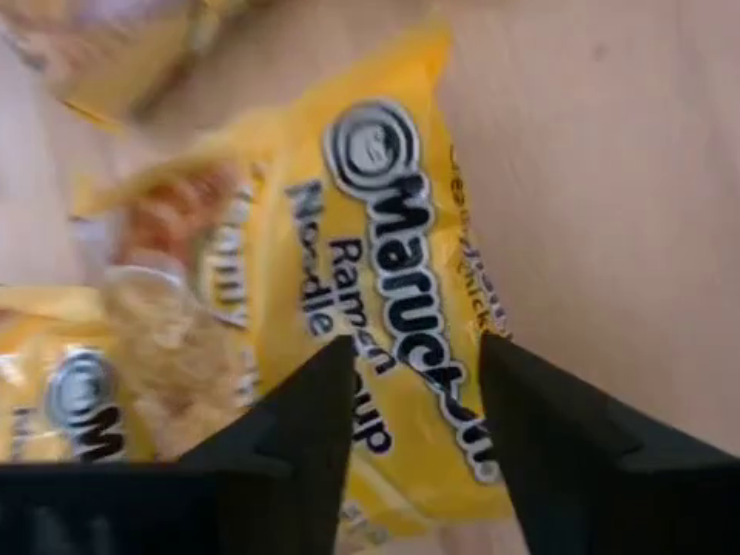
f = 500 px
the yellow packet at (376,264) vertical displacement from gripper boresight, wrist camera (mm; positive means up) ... 16
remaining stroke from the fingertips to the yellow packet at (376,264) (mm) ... 18
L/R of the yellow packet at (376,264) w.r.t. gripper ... left
